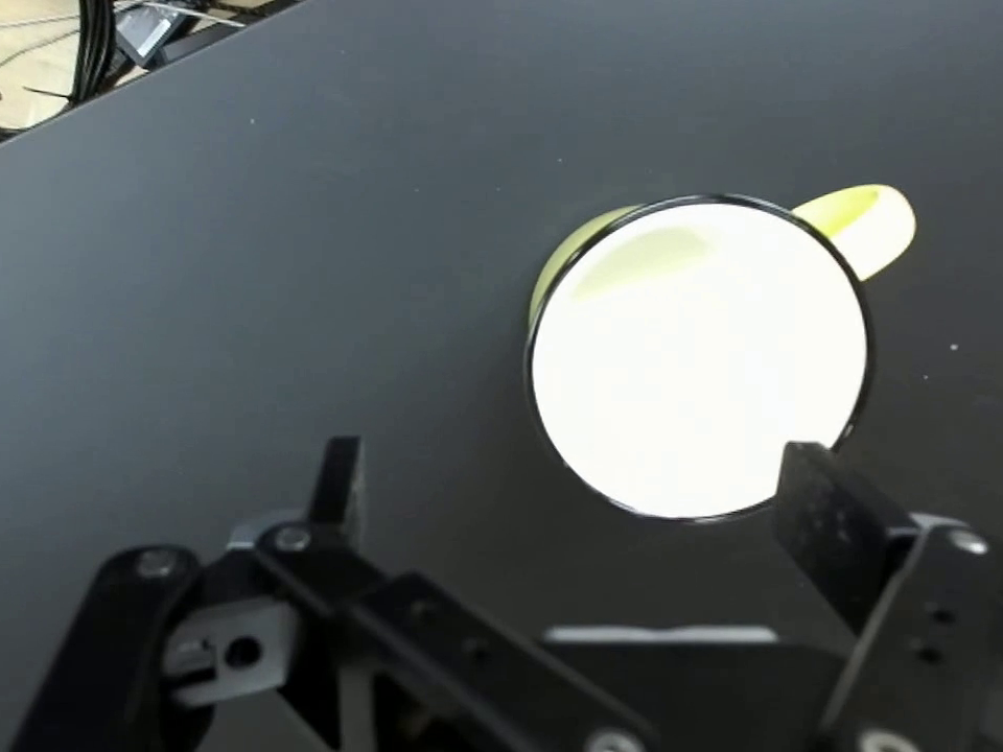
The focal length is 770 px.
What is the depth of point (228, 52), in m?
0.288
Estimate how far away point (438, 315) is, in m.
0.308
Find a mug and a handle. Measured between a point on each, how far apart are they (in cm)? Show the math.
Mug: pixel (699, 346), depth ≈ 21.8 cm
Handle: pixel (861, 215), depth ≈ 22.3 cm
Offset across the image ≈ 6.2 cm
Depth offset = 22.3 − 21.8 = 0.5 cm
Total distance = √(offset across the image² + depth offset²) = √(6.2² + 0.5²) = 6.2 cm
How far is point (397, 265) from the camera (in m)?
0.304
